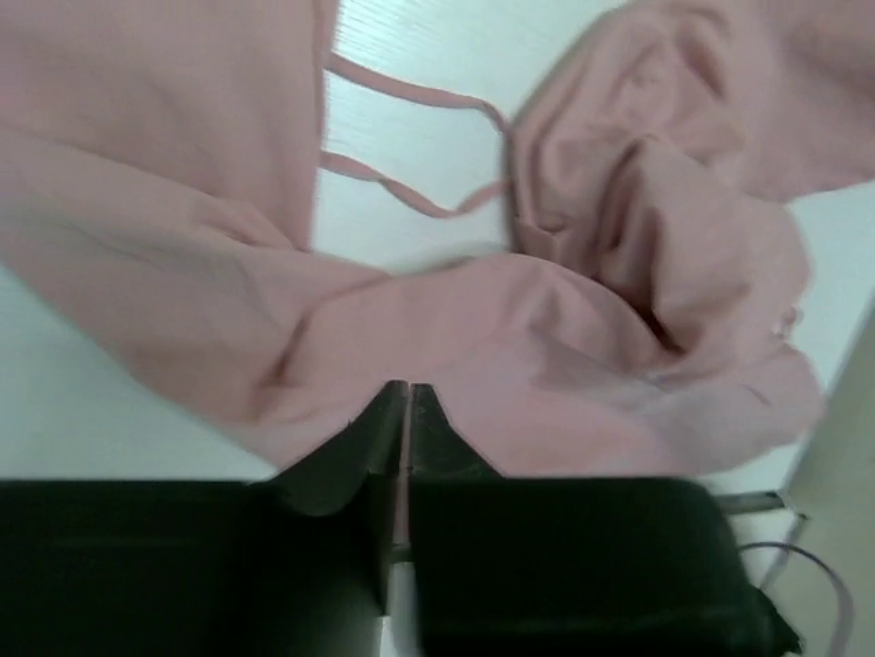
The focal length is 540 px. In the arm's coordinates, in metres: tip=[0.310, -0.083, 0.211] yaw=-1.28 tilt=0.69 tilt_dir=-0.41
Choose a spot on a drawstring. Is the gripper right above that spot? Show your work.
Drawstring: pixel (410, 96)
Spot straight below the gripper: (263, 255)
Offset right in the image ≈ 0.098 m
Offset up in the image ≈ 0.086 m
Image right, in the arm's axes = (cos(yaw), sin(yaw)) = (cos(-1.28), sin(-1.28)) = (0.287, -0.958)
Image up, in the arm's axes = (-sin(yaw), cos(yaw)) = (0.958, 0.287)
Move = offset right · image right + offset up · image up = 0.098 · (0.287, -0.958) + 0.086 · (0.958, 0.287) = (0.111, -0.069) m
New position = tip + move = (0.310, -0.083) + (0.111, -0.069) = (0.421, -0.152) m
Distance to move = √(0.111² + (-0.069)²) = 0.131 m
Lined up (within 0.02 m)? 0.131 ≥ 0.02, so no
